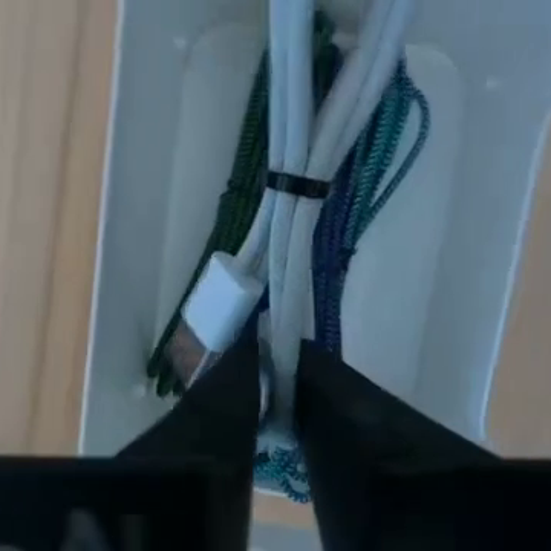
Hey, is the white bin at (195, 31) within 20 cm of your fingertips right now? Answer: Yes
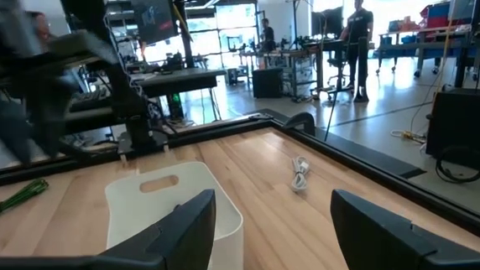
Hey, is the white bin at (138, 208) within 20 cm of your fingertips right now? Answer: No
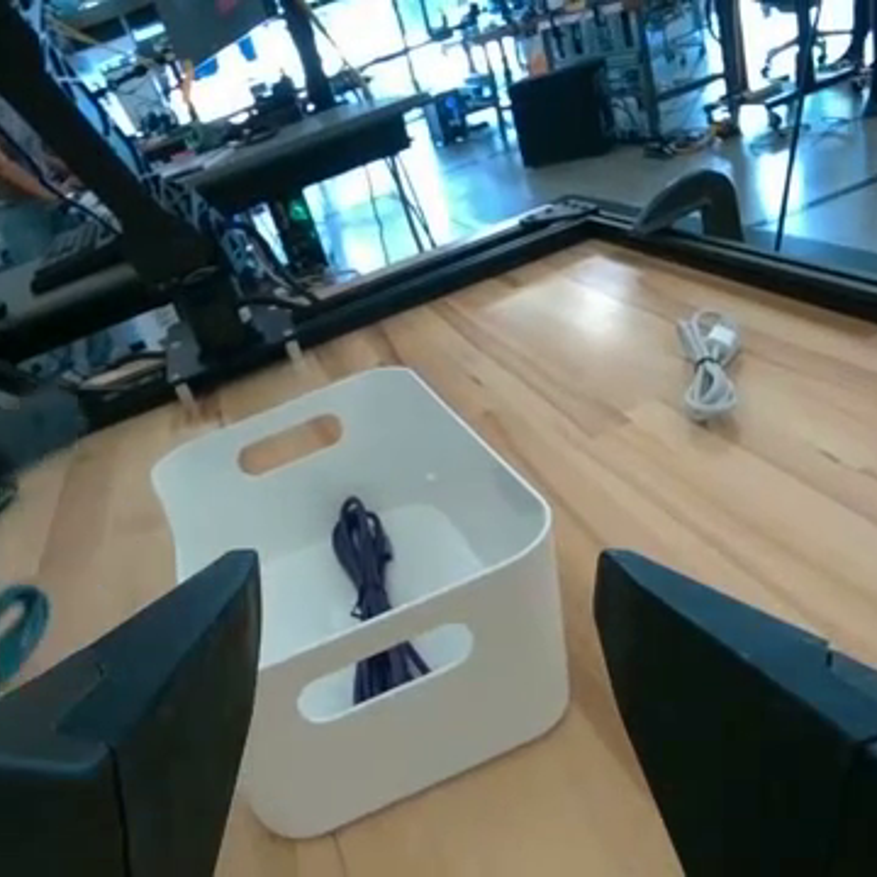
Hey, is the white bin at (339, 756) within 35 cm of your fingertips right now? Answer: Yes
